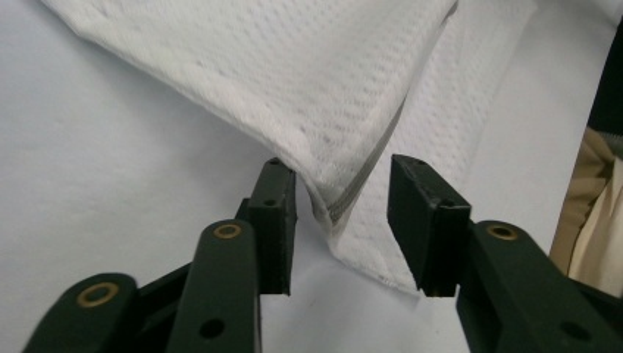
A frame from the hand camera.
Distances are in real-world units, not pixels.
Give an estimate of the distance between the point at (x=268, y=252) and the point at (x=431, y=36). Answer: about 16.7 centimetres
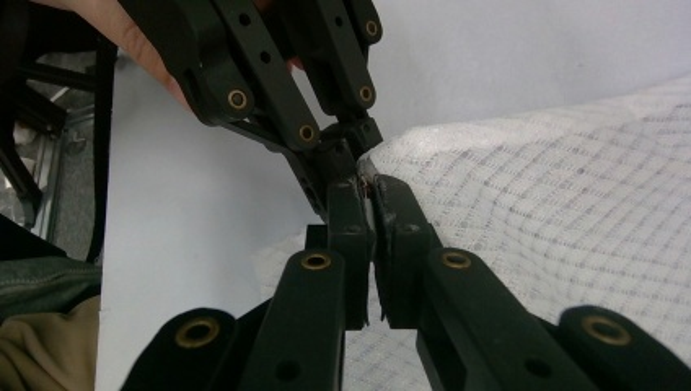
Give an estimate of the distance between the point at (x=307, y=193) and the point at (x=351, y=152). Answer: about 2.2 centimetres
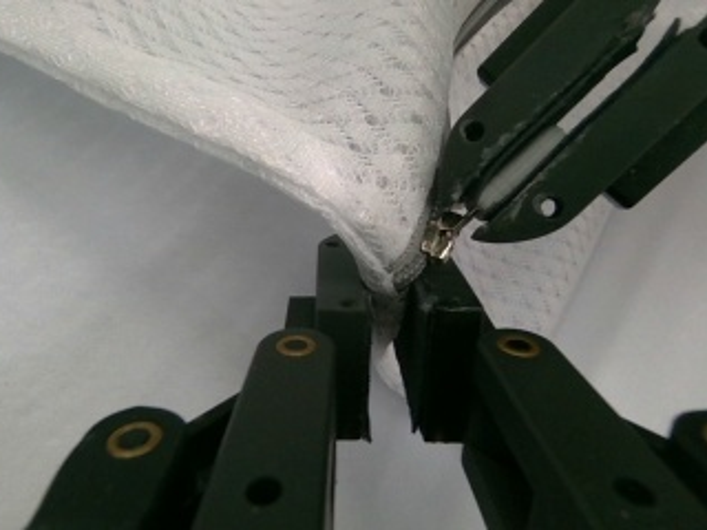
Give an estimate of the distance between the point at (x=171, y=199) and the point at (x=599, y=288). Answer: about 13.4 centimetres
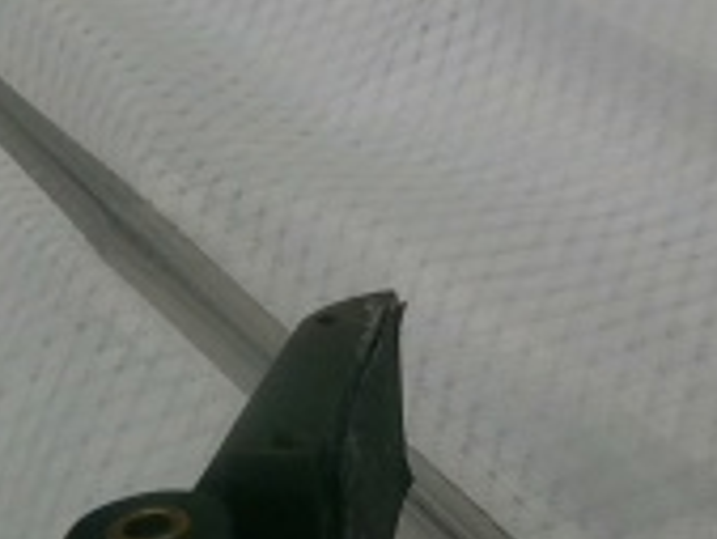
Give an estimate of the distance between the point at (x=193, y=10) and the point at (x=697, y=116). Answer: about 13.3 centimetres
